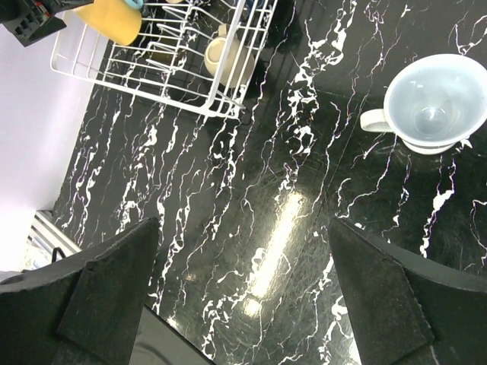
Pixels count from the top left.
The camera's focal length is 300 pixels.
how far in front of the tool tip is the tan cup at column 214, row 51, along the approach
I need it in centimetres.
33.9 centimetres
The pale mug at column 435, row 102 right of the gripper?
yes
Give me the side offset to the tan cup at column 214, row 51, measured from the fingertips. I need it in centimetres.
left: 4.3 centimetres
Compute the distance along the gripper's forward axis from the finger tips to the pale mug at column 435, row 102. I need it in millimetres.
201 millimetres
